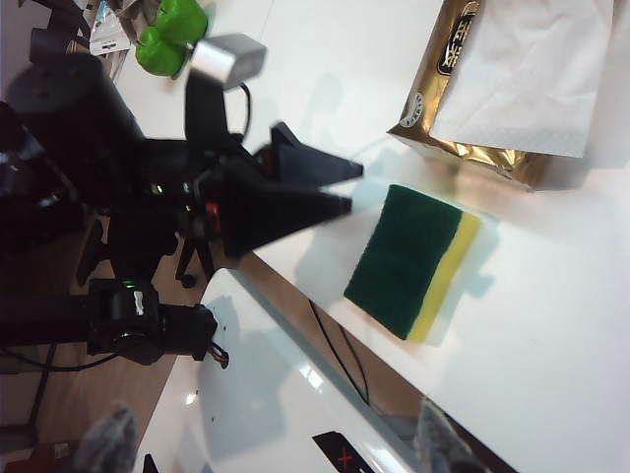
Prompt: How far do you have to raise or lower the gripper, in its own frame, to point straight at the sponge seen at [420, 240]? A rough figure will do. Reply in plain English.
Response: Move the gripper 92 mm down.

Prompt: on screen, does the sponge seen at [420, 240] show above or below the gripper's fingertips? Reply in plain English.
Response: The sponge seen at [420, 240] appears above the gripper's fingertips in the image.

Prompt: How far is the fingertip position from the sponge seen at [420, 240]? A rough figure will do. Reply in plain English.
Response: 246 mm from the fingertips.

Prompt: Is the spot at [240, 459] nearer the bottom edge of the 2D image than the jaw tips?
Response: Yes.

